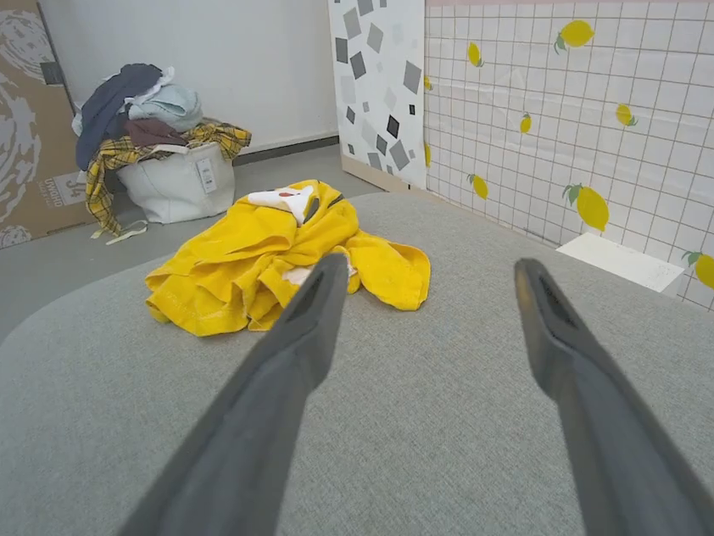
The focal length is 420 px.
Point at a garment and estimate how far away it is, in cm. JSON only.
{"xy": [254, 265], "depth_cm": 33.5}
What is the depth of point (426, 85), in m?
1.203
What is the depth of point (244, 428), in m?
0.064
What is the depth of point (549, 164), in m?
0.972
